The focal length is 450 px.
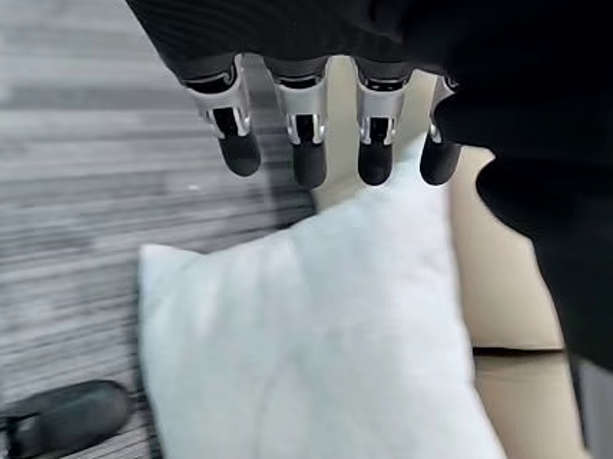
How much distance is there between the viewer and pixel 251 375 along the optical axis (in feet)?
1.367

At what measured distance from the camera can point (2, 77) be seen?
24.16 inches

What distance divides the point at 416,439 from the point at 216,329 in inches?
8.57

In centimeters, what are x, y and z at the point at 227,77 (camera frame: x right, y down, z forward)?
(-2.3, -4.4, 13.8)

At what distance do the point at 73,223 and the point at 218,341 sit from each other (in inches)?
10.53

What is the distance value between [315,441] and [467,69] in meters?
0.366

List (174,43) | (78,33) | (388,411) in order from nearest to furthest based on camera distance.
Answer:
(174,43), (388,411), (78,33)

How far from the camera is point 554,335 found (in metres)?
0.355

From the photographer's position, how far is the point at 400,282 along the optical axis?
0.362 meters

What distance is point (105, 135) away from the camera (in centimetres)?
63.7

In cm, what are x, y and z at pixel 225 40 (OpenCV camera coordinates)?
(-1.7, -4.1, 10.4)

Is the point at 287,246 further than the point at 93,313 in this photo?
No

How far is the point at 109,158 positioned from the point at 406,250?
440 millimetres

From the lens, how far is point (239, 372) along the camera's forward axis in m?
0.426

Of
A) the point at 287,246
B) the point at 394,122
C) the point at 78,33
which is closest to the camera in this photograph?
the point at 394,122

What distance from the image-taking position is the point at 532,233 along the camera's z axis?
0.209ft

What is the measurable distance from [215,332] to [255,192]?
0.944 feet

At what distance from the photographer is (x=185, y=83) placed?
14.1cm

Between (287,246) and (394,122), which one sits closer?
(394,122)

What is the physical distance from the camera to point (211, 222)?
65.3 cm

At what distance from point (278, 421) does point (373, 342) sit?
115 mm

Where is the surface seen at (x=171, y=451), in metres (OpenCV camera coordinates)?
(-0.142, 0.238, 0.491)

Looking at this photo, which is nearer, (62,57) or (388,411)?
(388,411)
